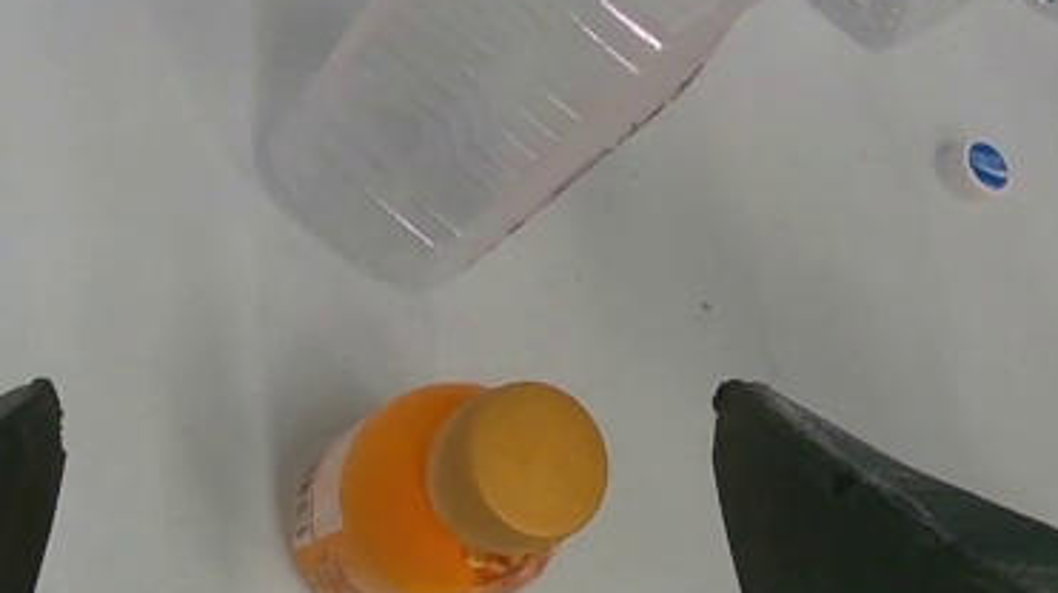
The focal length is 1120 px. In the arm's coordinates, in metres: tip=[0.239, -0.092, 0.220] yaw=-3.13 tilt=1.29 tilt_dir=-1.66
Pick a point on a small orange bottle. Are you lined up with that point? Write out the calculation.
Small orange bottle: pixel (454, 494)
Where the gripper would land if lowered vertically: (143, 584)
Offset right in the picture ≈ 0.057 m
Offset up in the picture ≈ 0.011 m
Picture right, in the arm's axes = (cos(yaw), sin(yaw)) = (cos(-3.13), sin(-3.13)) = (-1.000, -0.012)
Picture up, in the arm's axes = (-sin(yaw), cos(yaw)) = (0.012, -1.000)
Move = offset right × picture right + offset up × picture up = 0.057 × (-1.000, -0.012) + 0.011 × (0.012, -1.000) = (-0.057, -0.012) m
Goal = tip + move = (0.239, -0.092) + (-0.057, -0.012) = (0.182, -0.104) m
Length of the move = √((-0.057)² + (-0.012)²) = 0.058 m
Lined up (within 0.02 m)? 0.058 ≥ 0.02, so no
